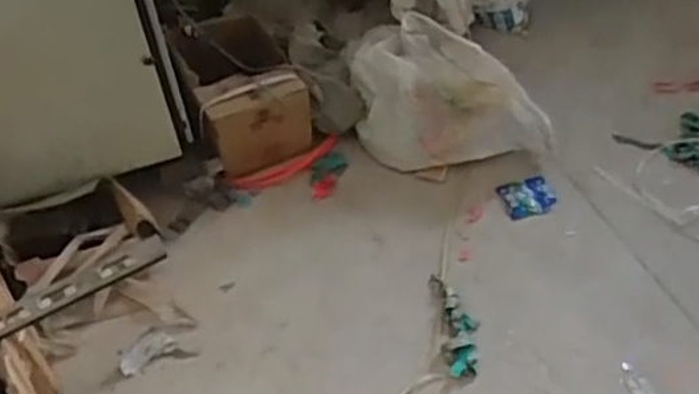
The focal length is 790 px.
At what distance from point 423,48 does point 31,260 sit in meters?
1.013

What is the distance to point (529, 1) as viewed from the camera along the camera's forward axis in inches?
88.14

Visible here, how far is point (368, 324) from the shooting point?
1700 mm

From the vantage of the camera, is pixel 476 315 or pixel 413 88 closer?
pixel 476 315

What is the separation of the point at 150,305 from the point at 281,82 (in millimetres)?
601

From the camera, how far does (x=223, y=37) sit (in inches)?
82.14

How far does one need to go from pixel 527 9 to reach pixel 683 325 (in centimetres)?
103.3

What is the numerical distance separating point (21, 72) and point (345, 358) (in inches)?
36.70

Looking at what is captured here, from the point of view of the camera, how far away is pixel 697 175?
1.921m

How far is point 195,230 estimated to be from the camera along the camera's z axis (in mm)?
2034

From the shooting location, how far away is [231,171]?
6.758 ft

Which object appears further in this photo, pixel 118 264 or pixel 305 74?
pixel 305 74

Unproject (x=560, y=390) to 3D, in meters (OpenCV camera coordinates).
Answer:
(0.426, 0.392, 1.573)

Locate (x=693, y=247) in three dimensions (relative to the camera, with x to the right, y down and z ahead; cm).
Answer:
(76.6, 11.2, 171.5)

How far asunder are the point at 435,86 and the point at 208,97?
540mm

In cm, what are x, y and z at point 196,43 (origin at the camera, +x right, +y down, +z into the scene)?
(-38.3, -38.8, 204.9)

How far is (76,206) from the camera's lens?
179.8cm

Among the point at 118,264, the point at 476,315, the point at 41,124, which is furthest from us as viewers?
the point at 41,124

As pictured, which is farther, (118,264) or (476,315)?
(476,315)

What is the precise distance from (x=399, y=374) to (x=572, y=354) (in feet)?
1.190

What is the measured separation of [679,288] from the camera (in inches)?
66.47

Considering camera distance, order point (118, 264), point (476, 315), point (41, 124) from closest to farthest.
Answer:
1. point (118, 264)
2. point (476, 315)
3. point (41, 124)

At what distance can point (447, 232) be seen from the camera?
1.860 metres
